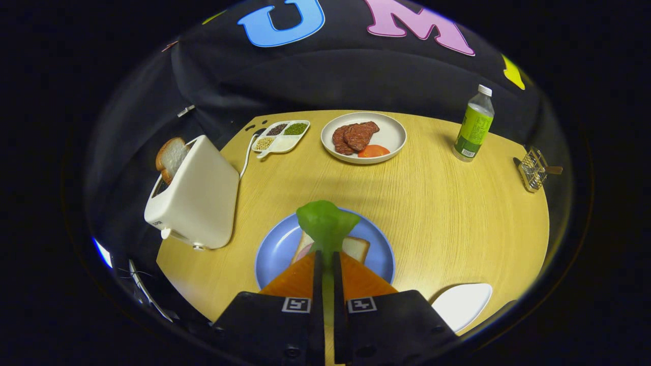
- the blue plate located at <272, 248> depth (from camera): 23 centimeters.
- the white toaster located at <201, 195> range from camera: 21 centimeters.
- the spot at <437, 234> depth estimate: 22 centimeters.
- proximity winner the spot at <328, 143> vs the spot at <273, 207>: The spot at <273, 207>.
